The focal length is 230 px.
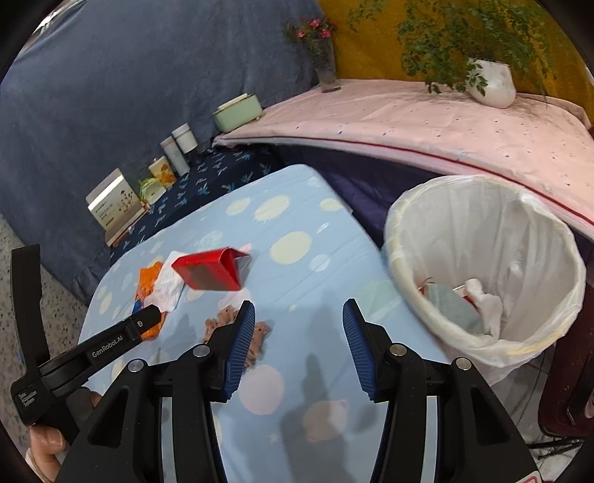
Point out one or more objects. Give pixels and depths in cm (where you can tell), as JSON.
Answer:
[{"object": "pink-covered table", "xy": [463, 122], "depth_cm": 32.3}, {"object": "potted plant", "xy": [489, 87]}, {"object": "scrunchie", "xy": [252, 339]}, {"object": "red box", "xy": [210, 273], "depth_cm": 25.5}, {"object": "flower vase", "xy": [324, 70], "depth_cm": 83.9}, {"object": "white-lined trash bin", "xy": [482, 260], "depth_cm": 29.8}]

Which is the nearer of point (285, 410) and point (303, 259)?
point (285, 410)

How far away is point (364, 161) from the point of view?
59.3 centimetres

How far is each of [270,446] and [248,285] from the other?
0.18m

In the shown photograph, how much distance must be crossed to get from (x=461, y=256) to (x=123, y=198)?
1.13m

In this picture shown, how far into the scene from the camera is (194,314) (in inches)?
10.42

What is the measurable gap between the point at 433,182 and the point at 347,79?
41.89 inches

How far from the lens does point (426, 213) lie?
277mm

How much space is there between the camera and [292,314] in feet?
0.73

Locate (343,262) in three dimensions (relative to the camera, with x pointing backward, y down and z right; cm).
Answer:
(-24.3, 1.3, 4.8)

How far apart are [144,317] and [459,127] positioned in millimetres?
550

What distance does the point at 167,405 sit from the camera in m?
0.18

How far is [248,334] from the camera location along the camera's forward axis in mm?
102

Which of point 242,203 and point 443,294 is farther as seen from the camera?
point 242,203

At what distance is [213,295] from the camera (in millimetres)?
277

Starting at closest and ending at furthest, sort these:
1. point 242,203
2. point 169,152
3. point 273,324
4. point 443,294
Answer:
point 273,324, point 443,294, point 242,203, point 169,152

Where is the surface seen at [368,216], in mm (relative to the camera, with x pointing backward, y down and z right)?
(-730, -110, 229)

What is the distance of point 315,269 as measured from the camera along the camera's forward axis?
250mm
